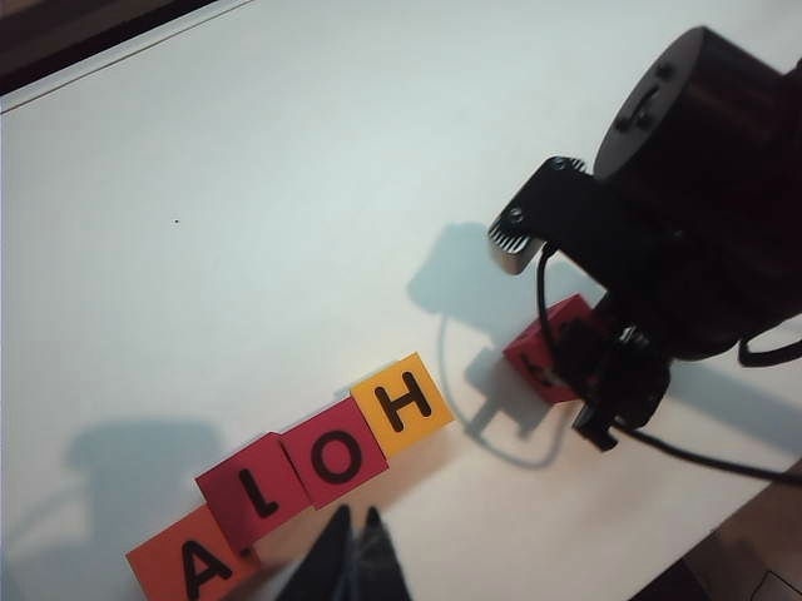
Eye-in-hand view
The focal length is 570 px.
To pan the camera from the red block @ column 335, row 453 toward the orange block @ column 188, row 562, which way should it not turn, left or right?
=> right
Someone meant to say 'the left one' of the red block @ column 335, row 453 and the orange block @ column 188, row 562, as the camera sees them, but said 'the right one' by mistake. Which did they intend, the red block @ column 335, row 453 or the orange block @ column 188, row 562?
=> the orange block
